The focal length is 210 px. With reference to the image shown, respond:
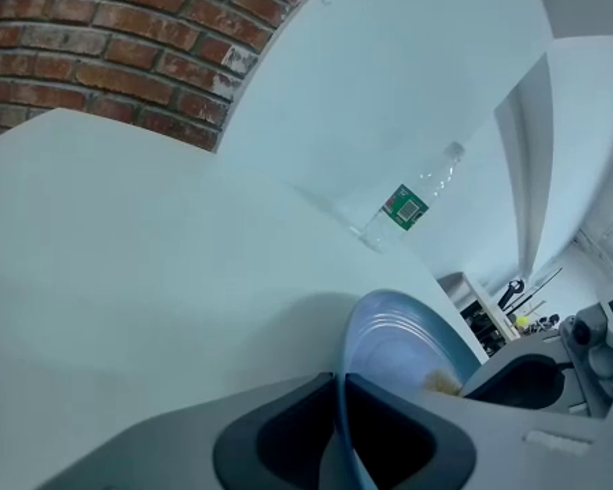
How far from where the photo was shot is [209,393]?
0.08 meters

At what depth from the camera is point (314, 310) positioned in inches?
6.51

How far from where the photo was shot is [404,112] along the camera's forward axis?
1.032ft

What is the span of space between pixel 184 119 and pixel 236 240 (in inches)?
15.56

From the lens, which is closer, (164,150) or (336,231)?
(164,150)

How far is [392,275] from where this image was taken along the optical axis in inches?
12.64

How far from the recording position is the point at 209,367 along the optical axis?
9.0cm

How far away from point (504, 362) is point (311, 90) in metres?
0.39

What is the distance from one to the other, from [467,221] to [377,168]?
869mm

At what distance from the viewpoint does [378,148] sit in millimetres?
352

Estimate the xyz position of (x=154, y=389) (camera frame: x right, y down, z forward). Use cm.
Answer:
(-7.0, 6.0, 6.9)

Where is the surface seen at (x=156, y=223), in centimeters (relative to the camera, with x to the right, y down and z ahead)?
(-11.2, -1.9, 14.2)

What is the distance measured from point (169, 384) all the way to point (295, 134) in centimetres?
33.4

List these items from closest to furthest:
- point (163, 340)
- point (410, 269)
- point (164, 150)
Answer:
point (163, 340) < point (164, 150) < point (410, 269)

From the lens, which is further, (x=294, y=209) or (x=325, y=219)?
(x=325, y=219)

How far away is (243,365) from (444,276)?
1.54m

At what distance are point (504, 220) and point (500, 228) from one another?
7.1 cm

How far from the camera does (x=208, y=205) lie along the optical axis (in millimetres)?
194

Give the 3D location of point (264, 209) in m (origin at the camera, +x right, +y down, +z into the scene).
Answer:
(-0.050, -0.042, 0.248)

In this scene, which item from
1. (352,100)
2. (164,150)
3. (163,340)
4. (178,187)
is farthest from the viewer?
(352,100)

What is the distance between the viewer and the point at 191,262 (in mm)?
135

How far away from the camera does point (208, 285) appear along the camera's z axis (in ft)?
0.42

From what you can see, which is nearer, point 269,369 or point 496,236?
point 269,369
